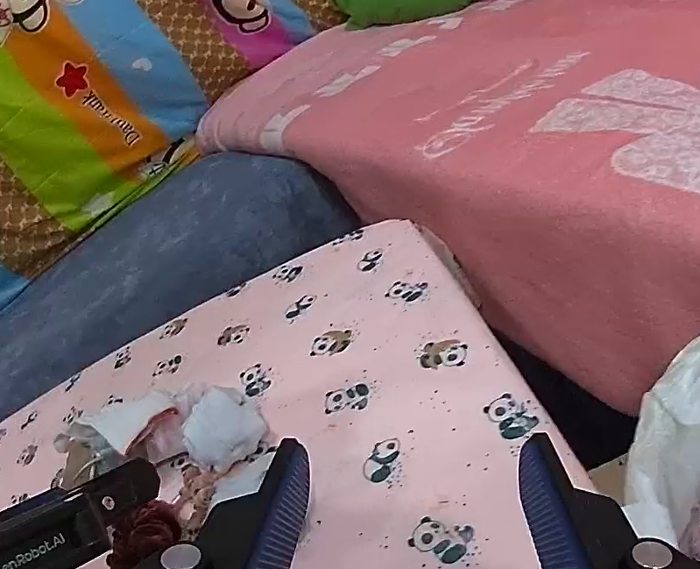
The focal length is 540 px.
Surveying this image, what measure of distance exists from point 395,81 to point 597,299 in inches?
19.09

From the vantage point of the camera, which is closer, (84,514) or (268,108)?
(84,514)

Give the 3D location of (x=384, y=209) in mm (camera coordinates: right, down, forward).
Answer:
(41, -93, 671)

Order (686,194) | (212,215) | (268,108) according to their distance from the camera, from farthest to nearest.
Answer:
(268,108) > (212,215) > (686,194)

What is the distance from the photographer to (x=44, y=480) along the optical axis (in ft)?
1.496

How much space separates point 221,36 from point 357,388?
0.912 metres

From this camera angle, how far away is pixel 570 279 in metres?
0.444

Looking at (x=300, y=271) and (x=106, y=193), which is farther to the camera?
(x=106, y=193)

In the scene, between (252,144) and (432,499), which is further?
(252,144)

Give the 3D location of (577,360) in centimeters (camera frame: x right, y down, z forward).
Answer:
(21.7, 7.2, 48.5)

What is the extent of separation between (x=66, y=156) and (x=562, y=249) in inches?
34.71

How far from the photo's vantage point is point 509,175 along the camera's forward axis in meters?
0.454

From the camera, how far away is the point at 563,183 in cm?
40.9

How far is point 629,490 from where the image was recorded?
8.57 inches

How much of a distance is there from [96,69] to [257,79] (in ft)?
1.094

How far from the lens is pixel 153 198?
1.015 m

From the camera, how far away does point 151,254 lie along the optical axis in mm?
795

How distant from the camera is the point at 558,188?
0.412m

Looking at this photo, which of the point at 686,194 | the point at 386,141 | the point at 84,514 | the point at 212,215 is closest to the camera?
the point at 84,514

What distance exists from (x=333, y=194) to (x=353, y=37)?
490 millimetres

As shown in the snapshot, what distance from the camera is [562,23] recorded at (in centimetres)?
73.7

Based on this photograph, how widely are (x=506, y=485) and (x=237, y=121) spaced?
2.778 feet

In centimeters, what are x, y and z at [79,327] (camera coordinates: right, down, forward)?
(-37.9, 5.3, 69.2)
